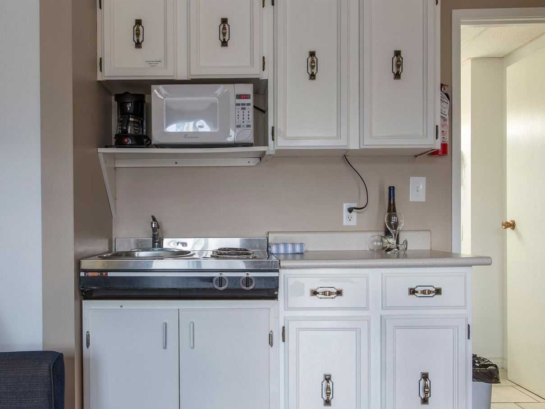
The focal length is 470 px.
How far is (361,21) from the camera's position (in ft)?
7.26

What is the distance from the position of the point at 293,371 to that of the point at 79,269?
95cm

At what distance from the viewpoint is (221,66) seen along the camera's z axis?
7.03ft

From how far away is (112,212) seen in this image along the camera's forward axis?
235 centimetres

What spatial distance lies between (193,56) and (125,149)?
0.52m

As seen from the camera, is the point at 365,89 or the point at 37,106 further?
the point at 365,89

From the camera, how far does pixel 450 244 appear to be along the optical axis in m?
2.55

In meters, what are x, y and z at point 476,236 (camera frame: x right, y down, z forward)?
(1.50, 0.24, 3.67)

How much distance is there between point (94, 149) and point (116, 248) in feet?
1.86

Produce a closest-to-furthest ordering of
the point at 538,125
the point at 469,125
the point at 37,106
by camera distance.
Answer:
the point at 37,106 → the point at 538,125 → the point at 469,125

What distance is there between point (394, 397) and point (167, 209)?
138cm

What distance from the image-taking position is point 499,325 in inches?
145

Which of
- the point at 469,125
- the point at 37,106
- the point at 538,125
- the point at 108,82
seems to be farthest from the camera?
the point at 469,125

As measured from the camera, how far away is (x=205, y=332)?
181cm

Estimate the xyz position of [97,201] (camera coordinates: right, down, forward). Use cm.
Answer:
(-81, -1, 211)

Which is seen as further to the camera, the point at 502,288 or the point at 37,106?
the point at 502,288

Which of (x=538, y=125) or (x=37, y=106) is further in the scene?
(x=538, y=125)

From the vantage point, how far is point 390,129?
2.22 metres

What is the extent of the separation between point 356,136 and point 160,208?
1.04m

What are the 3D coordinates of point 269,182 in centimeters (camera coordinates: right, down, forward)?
(-2, -11, 248)

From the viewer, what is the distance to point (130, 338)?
1.78 metres

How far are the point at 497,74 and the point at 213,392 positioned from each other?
3.21 metres

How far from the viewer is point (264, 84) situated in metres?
2.25
